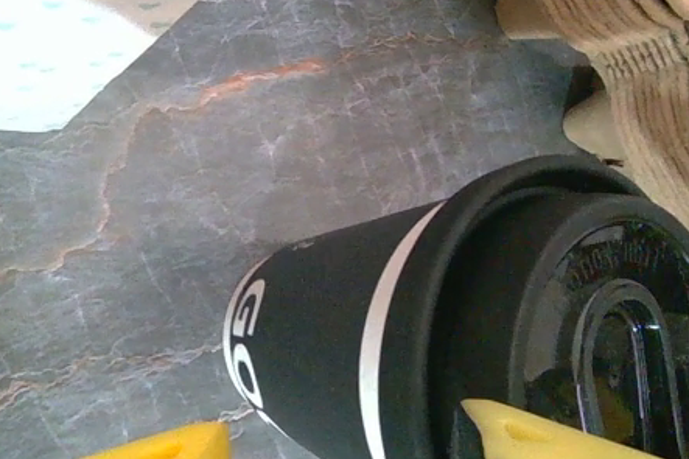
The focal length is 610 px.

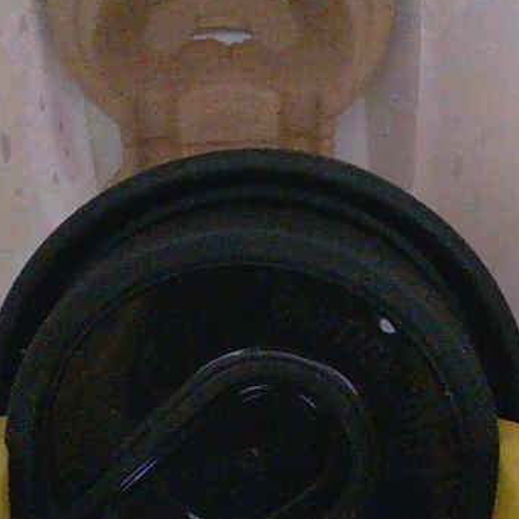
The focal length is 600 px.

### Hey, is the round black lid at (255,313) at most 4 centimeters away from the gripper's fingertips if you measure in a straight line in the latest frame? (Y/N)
Y

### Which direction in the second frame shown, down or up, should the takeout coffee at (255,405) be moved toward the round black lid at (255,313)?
up

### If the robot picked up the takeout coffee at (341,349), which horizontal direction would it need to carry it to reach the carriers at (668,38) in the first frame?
right

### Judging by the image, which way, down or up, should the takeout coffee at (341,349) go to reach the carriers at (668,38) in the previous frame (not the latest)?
up

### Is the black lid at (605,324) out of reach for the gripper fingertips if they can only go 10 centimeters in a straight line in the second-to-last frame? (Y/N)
N

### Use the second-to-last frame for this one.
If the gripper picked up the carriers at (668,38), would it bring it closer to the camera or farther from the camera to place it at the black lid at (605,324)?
closer

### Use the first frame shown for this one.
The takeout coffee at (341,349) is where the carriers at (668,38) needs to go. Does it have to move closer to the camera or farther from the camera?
closer

